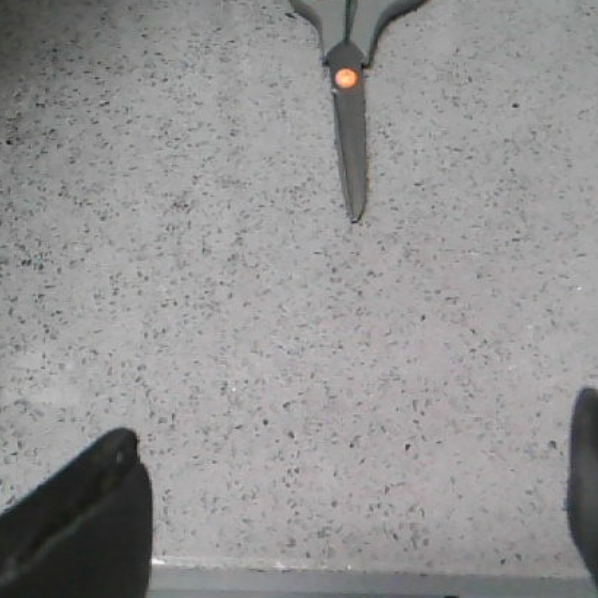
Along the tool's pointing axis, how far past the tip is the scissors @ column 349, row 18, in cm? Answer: 29.6
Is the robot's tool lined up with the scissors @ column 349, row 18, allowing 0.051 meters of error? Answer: No.
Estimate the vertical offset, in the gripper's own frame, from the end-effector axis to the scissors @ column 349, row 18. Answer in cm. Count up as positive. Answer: 6.7
